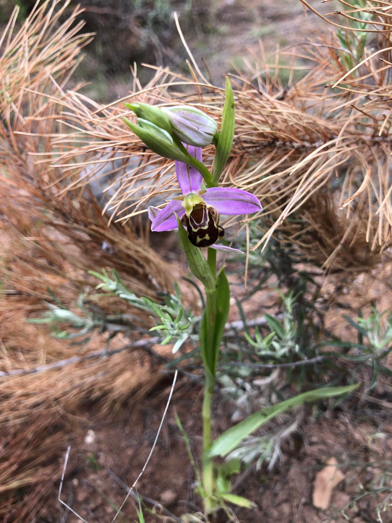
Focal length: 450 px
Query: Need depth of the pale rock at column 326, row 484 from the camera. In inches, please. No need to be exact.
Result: 8
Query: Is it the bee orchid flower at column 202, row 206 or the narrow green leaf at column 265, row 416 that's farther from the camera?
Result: narrow green leaf
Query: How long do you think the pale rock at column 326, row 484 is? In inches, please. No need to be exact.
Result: 1
